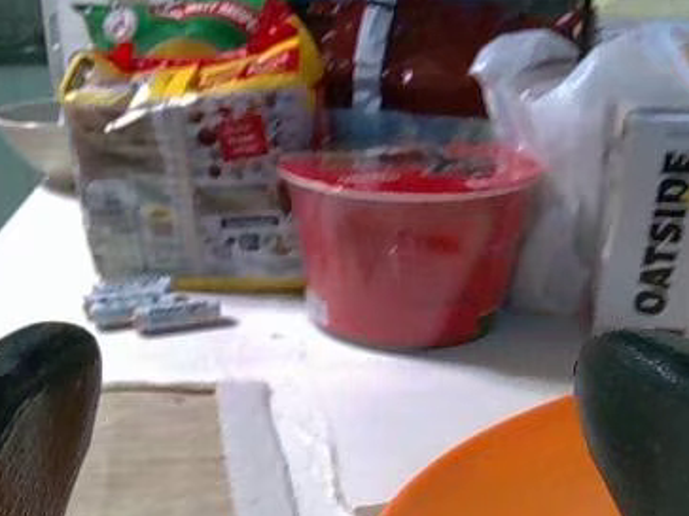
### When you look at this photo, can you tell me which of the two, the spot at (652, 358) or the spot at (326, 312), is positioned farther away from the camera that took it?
spot at (326, 312)

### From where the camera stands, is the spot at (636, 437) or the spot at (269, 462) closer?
spot at (636, 437)

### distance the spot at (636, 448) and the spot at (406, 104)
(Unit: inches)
15

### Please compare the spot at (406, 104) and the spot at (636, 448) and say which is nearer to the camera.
spot at (636, 448)

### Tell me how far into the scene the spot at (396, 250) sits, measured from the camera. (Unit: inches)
14

